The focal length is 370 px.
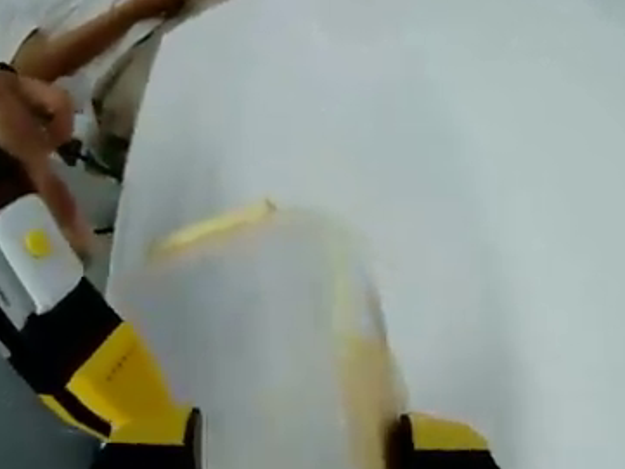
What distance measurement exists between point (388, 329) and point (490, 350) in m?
0.05

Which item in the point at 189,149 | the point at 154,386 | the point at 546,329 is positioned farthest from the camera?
the point at 189,149

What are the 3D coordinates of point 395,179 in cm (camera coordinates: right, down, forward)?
(4.9, -3.3, 21.1)

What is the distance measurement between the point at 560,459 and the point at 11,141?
260 millimetres

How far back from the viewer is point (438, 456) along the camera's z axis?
0.249 feet

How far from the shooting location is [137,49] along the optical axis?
2.141 ft

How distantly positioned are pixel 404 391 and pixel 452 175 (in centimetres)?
12.1

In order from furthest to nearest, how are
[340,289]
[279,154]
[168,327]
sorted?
[279,154]
[168,327]
[340,289]

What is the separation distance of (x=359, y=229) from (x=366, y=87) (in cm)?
11.4

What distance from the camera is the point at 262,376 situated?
0.19 m

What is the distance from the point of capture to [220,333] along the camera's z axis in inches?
8.36

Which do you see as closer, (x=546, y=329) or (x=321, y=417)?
(x=546, y=329)

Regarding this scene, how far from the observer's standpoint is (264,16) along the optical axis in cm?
35.4

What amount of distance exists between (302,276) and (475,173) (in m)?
0.12

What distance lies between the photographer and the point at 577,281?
150 millimetres

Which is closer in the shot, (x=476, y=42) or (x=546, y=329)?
(x=546, y=329)

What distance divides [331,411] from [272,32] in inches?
13.37

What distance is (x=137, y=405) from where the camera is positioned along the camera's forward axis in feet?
0.31

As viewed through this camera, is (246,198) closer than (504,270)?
No

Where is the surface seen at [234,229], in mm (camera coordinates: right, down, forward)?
(-52, -4, 241)

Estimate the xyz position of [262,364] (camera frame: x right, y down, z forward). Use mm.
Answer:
(-28, 72, 195)

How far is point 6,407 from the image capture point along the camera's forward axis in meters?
0.19

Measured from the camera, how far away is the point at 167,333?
227 mm
